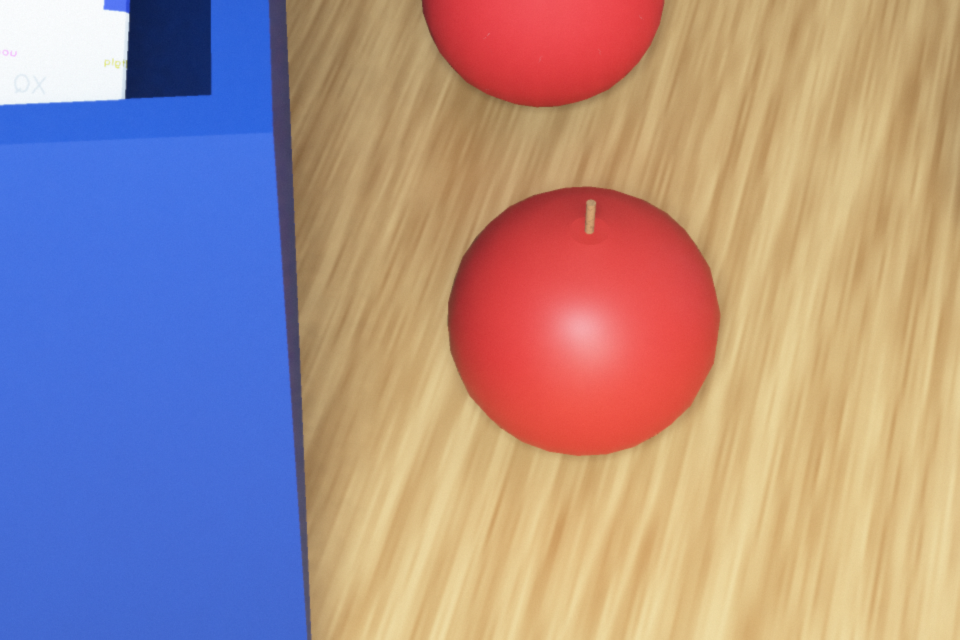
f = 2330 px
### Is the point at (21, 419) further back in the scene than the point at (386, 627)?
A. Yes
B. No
B. No

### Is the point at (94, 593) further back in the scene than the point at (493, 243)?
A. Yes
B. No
B. No

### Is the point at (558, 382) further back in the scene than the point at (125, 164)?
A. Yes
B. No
A. Yes

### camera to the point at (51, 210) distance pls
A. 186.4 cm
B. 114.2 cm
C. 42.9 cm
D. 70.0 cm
C. 42.9 cm

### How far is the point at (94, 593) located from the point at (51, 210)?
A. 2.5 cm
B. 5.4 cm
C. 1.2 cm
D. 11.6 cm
D. 11.6 cm

